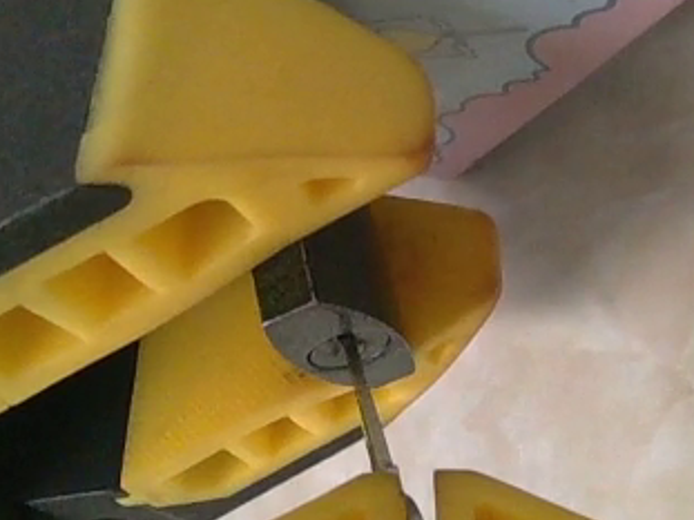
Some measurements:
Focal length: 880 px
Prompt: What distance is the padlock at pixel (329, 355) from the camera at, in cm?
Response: 11.2cm

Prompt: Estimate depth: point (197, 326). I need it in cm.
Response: 13.1cm

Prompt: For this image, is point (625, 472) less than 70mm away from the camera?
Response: nope

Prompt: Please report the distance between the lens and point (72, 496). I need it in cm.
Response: 13.2cm

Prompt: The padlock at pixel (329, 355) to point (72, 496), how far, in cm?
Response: 4.8cm

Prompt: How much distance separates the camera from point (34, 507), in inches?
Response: 5.4in

